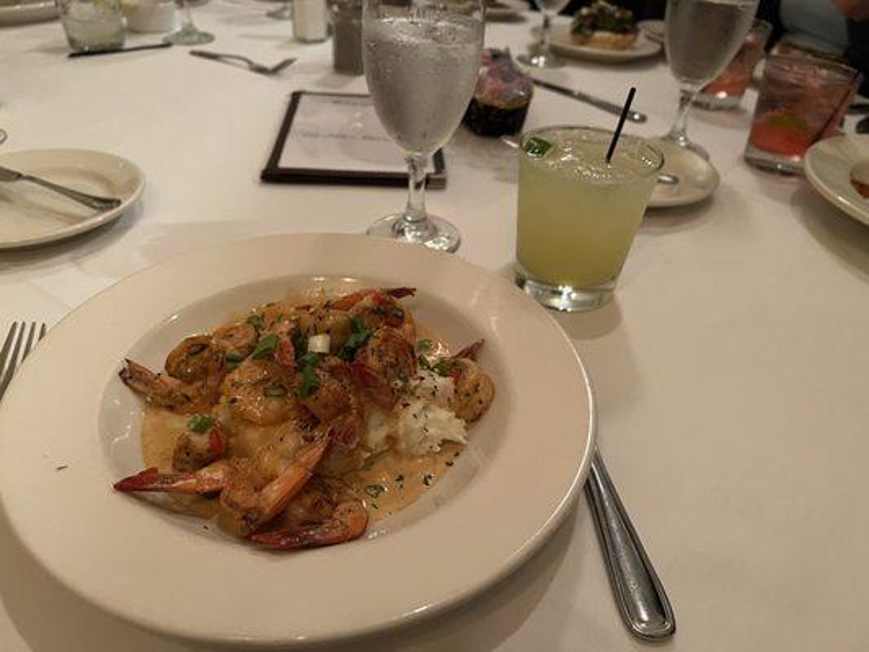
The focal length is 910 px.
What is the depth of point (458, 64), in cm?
62.6
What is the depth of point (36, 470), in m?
0.459
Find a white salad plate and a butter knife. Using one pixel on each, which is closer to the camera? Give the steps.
White salad plate: at (600, 52), depth ≈ 107.6 cm
Butter knife: at (628, 561), depth ≈ 47.5 cm
Compare the depths: 47.5 < 107.6
Closer: butter knife
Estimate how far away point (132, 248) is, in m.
0.668
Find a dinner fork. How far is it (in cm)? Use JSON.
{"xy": [245, 61], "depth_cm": 101.1}
